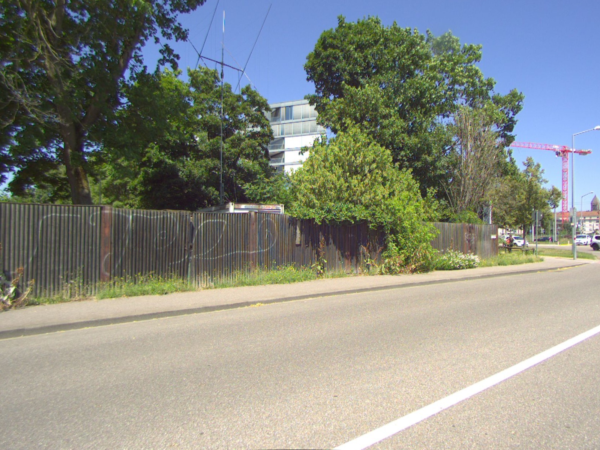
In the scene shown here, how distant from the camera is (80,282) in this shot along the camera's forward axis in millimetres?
8356

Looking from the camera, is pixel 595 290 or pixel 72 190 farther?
pixel 72 190

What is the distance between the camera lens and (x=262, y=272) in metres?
10.8

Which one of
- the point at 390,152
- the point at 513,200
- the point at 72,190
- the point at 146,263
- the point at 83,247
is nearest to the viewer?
the point at 83,247

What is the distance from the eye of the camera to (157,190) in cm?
2687

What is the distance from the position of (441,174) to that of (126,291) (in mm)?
19064

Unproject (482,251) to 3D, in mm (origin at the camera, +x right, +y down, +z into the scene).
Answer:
(9614, 1353, 19468)

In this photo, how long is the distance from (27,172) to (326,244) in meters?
14.9

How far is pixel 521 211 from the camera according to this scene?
1487 inches

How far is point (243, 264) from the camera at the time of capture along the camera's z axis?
425 inches

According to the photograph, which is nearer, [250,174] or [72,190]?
[72,190]

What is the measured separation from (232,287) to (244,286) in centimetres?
34

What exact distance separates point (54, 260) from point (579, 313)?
35.4 feet

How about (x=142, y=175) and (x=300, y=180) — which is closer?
(x=300, y=180)

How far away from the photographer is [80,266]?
8399 mm

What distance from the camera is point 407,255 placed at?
14721mm

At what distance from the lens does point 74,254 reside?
8318 mm

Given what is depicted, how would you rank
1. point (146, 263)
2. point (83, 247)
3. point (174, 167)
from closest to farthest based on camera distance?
point (83, 247), point (146, 263), point (174, 167)

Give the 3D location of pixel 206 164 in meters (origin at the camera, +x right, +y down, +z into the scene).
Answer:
(-7.00, -4.34, 27.52)

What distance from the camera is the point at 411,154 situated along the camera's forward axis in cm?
2218

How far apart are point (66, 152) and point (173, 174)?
14156 mm

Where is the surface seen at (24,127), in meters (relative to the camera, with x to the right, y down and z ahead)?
(-10.54, -3.57, 14.07)

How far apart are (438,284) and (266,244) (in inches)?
212
